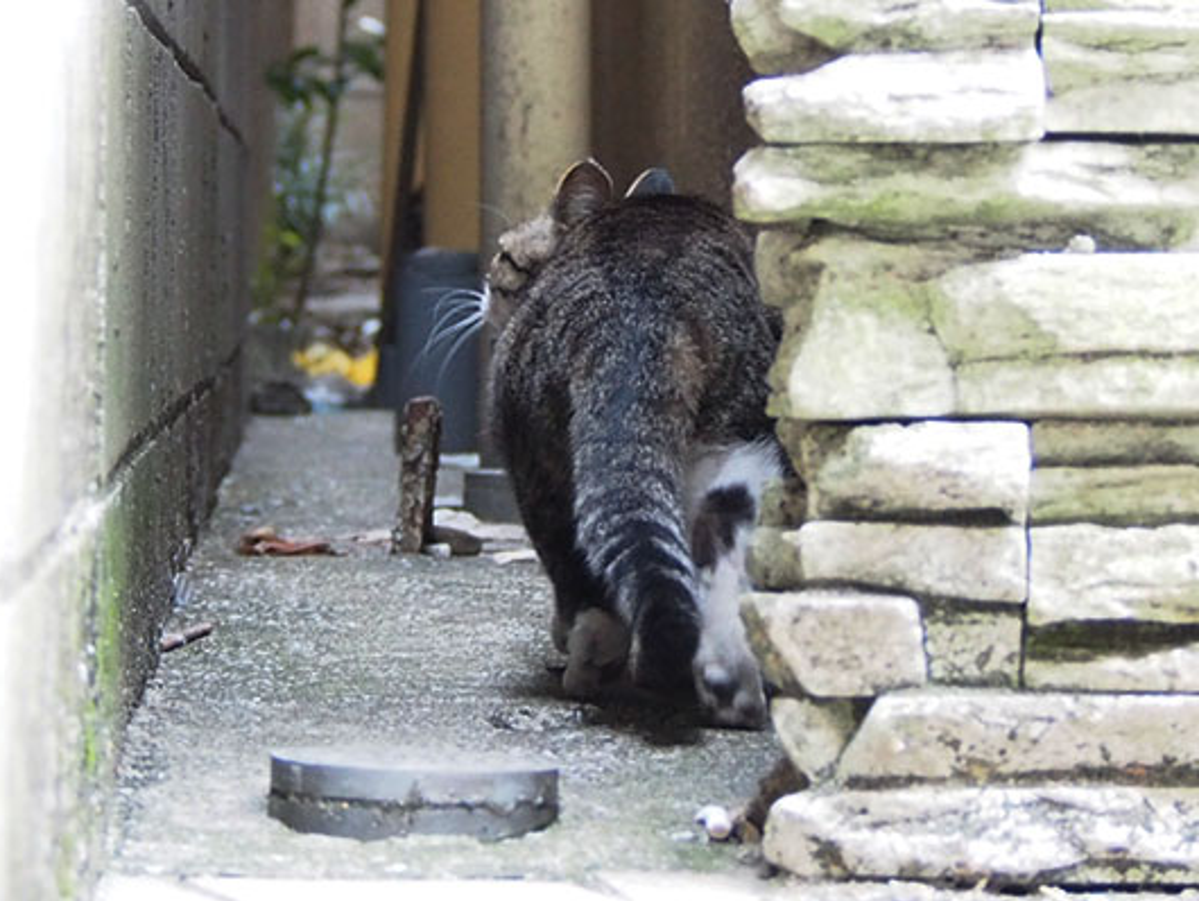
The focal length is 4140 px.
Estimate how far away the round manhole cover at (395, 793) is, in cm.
543.7
